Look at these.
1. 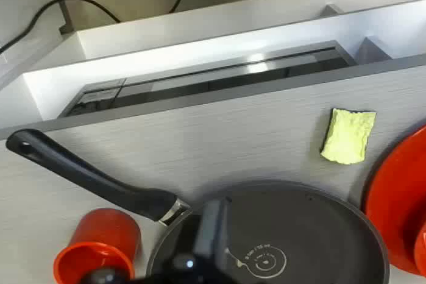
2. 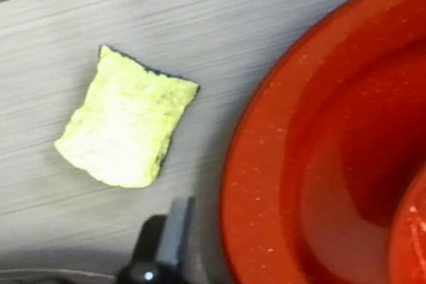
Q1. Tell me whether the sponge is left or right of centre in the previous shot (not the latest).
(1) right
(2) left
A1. 1

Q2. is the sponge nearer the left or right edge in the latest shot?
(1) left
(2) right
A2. 1

